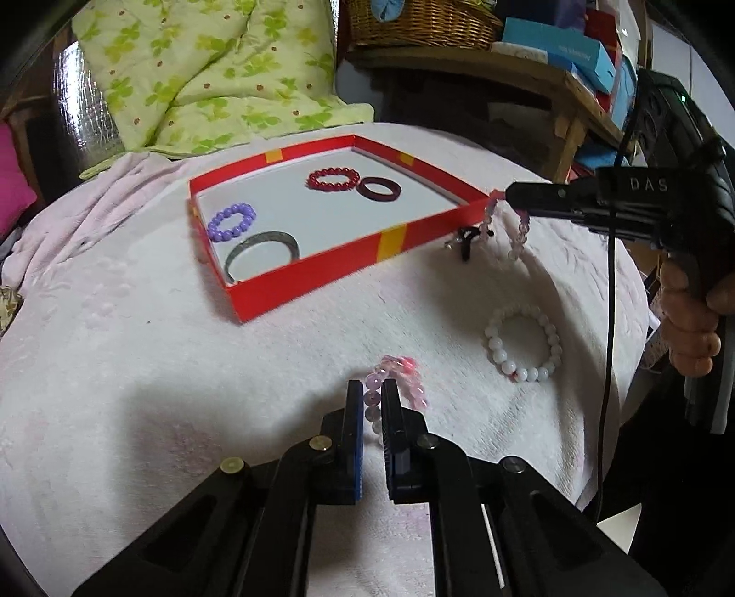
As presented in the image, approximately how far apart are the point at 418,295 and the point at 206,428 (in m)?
0.16

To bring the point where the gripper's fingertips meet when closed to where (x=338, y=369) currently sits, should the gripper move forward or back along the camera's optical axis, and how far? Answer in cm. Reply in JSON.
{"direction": "forward", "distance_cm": 2.9}

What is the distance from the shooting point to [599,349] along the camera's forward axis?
0.17 m

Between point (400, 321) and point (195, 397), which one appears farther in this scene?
point (400, 321)

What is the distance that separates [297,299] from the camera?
0.19 m

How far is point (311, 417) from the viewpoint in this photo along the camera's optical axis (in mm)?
141

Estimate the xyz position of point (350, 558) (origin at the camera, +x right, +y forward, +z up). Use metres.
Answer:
(-0.008, 0.095, -0.113)

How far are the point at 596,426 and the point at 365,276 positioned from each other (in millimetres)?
205

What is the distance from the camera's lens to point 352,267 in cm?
20.4

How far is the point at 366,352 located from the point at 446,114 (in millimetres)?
1038

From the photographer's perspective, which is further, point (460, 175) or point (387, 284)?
point (460, 175)

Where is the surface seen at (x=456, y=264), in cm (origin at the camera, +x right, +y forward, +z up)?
(7.4, 22.3, 4.2)

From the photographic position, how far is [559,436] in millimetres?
133

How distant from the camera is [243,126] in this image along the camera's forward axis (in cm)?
55.1

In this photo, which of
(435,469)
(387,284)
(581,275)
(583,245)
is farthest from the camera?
(583,245)

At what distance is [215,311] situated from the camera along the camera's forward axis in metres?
0.19

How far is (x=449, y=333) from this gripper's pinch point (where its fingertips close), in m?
0.08

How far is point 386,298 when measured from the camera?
0.20m

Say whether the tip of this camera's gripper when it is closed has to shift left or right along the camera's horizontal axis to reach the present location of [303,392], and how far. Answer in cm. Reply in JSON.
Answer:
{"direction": "left", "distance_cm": 3.5}

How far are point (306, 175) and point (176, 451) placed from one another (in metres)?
0.33

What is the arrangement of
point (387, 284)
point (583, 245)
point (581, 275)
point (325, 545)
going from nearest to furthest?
point (325, 545), point (387, 284), point (581, 275), point (583, 245)

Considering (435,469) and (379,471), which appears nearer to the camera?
(435,469)

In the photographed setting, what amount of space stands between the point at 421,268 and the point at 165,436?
8.48 inches

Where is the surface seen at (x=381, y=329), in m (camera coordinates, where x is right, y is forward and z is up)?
(0.009, 0.179, -0.009)

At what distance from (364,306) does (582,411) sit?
171 millimetres

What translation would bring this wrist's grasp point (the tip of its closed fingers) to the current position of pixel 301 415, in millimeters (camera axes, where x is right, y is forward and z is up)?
(-35, 11, -19)

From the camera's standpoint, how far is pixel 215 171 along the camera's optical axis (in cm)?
30.1
